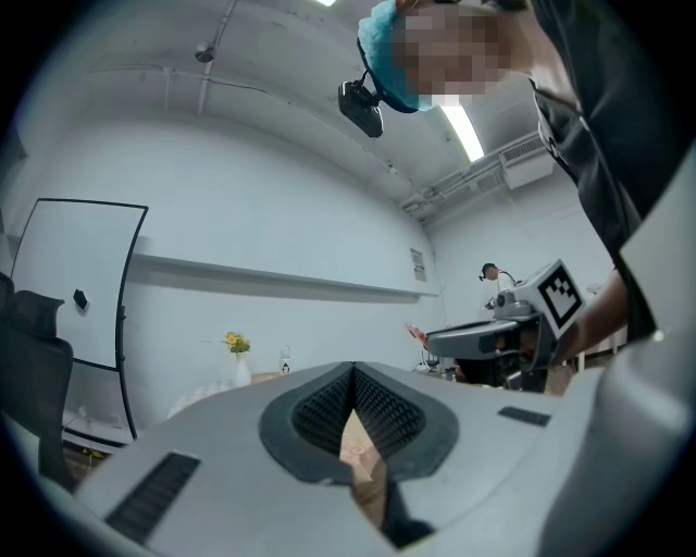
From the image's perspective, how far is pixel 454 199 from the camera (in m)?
2.490

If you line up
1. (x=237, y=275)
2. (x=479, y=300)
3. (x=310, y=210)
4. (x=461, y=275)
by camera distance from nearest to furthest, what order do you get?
(x=237, y=275) → (x=310, y=210) → (x=479, y=300) → (x=461, y=275)

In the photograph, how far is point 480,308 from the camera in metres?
2.129

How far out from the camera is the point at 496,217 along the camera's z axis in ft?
6.530

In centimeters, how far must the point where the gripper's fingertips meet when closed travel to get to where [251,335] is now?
124.3

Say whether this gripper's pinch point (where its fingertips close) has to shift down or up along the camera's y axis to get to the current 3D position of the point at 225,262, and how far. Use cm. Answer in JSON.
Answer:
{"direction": "up", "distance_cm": 17.6}

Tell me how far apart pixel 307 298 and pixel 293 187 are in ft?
3.466

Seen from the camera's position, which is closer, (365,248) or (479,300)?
(365,248)

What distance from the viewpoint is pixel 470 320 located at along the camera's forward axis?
2.223 m

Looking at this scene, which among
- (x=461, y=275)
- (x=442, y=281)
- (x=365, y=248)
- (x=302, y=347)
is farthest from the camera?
(x=442, y=281)

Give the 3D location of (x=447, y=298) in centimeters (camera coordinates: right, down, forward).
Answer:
(168.5, 30.3, 258.1)

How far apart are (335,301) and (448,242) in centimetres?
236.9

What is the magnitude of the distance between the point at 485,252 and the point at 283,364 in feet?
9.810

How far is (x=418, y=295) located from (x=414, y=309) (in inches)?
9.51

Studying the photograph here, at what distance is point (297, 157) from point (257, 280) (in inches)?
55.05

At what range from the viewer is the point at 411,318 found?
223.2 cm

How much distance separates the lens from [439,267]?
2750mm

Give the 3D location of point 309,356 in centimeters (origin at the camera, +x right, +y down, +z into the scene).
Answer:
(-33.7, 63.0, 128.2)

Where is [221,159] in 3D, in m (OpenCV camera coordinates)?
(-1.101, -1.047, 1.001)

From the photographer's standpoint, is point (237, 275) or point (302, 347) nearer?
point (237, 275)

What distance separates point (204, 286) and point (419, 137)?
265.2 cm

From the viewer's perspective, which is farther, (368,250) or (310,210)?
(368,250)

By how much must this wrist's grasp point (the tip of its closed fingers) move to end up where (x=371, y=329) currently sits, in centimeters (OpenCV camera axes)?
(22.9, 47.3, 163.7)

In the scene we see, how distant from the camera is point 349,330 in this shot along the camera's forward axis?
157.7cm

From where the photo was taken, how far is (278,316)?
1.216 meters

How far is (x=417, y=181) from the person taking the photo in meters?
2.201

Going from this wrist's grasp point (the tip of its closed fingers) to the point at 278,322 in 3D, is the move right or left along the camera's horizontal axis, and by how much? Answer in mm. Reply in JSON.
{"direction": "left", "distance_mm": 561}
